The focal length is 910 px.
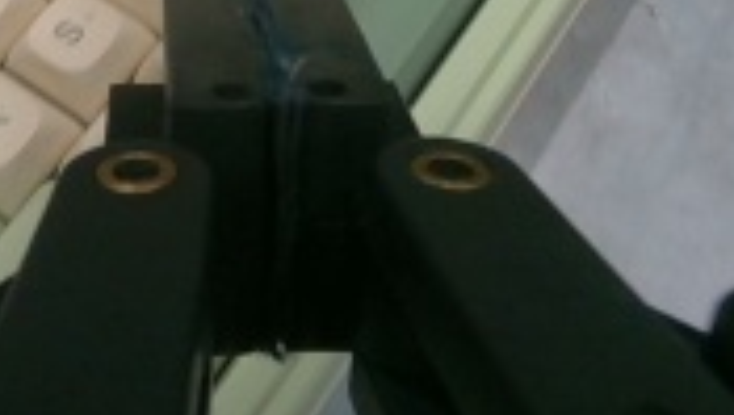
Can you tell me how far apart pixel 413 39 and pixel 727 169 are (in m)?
0.060

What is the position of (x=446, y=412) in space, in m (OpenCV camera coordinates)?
(0.006, 0.017, 0.081)

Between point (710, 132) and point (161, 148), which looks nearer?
point (161, 148)

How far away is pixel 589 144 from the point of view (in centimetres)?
16.3

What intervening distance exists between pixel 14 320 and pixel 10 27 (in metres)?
0.088

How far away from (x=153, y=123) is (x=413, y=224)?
33 mm

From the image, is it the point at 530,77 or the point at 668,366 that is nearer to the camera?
the point at 668,366

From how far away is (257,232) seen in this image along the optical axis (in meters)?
0.088

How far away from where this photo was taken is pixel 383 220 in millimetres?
80

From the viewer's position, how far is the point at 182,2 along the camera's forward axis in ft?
0.329

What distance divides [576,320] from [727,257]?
3.96 inches

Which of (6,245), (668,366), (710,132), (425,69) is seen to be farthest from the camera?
(710,132)

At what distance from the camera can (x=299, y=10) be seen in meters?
0.100

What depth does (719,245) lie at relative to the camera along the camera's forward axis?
0.159m

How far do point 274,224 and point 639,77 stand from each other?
0.100m

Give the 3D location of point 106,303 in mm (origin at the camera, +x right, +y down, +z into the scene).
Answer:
(-18, 7, 63)

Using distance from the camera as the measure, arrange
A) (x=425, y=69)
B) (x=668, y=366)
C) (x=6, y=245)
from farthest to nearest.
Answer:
(x=425, y=69) > (x=6, y=245) > (x=668, y=366)

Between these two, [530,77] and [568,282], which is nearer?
[568,282]

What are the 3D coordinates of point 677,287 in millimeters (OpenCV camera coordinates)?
(47, 12, 156)

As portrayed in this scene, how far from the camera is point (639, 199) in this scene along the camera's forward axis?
0.161m

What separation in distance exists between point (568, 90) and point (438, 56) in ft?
0.109

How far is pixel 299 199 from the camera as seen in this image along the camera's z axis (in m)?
0.088

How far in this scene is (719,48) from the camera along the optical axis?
17.1cm
